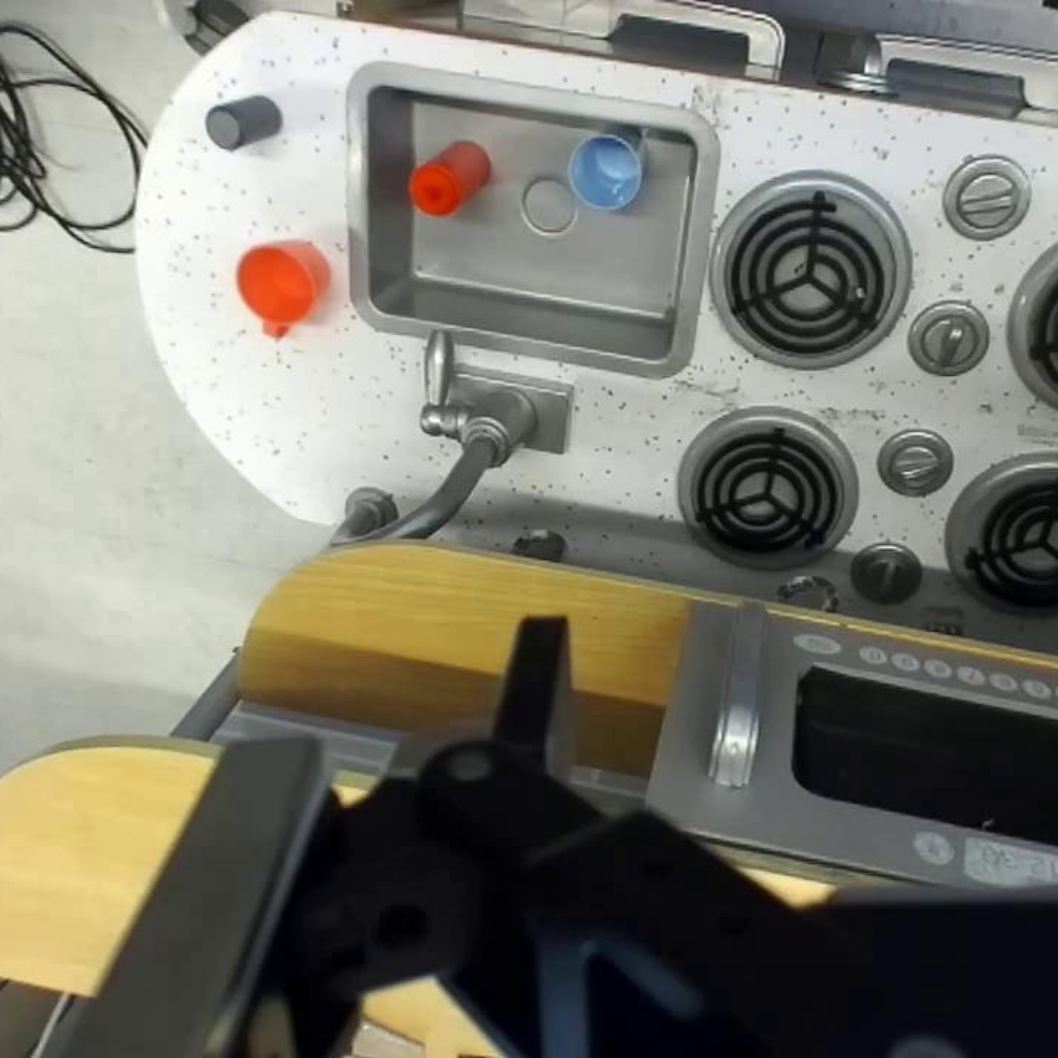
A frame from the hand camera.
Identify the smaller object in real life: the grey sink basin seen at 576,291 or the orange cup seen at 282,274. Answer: the orange cup
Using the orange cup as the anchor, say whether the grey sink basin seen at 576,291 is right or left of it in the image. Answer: right
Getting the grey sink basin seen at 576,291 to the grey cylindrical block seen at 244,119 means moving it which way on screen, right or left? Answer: left
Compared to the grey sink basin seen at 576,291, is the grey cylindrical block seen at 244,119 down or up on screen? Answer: up
